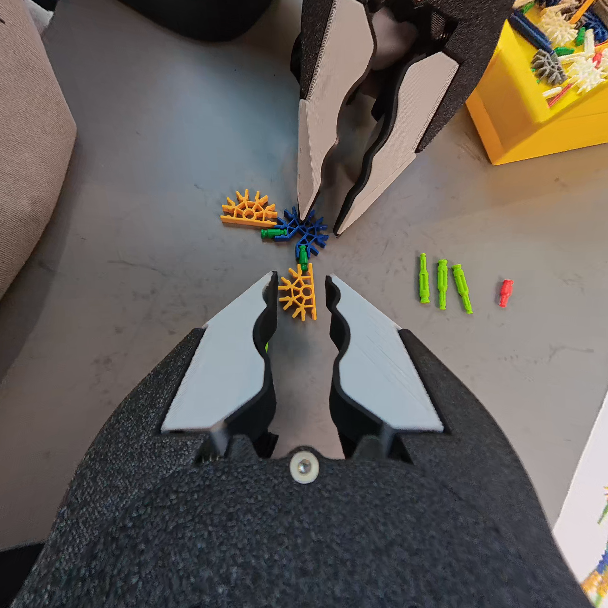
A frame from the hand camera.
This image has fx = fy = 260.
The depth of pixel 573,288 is 21 centimetres.
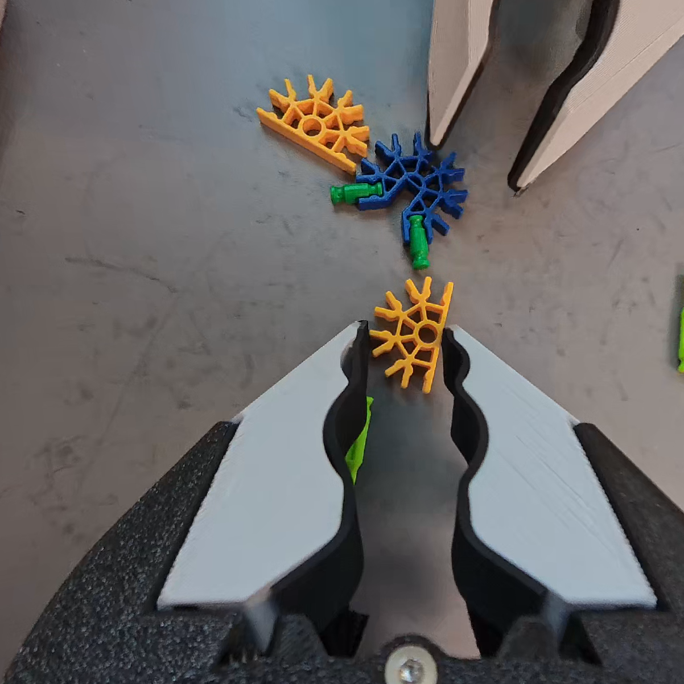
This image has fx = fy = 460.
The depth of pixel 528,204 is 16 centimetres.
